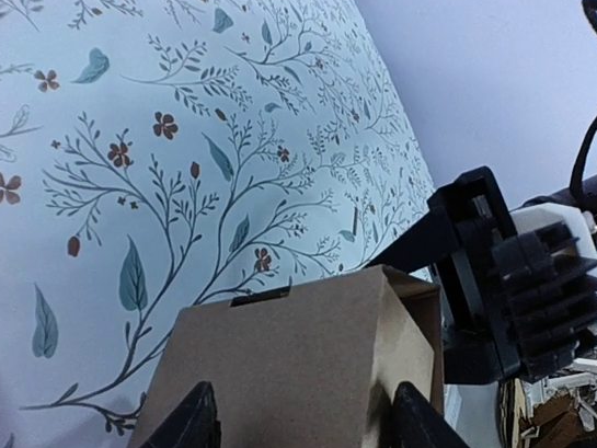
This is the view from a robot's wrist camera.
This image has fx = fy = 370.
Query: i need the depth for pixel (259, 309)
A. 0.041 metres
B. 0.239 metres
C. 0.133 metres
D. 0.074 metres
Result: C. 0.133 metres
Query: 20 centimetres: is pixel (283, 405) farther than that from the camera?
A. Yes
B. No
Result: B. No
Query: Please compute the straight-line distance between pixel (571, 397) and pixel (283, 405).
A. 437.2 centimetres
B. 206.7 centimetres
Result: A. 437.2 centimetres
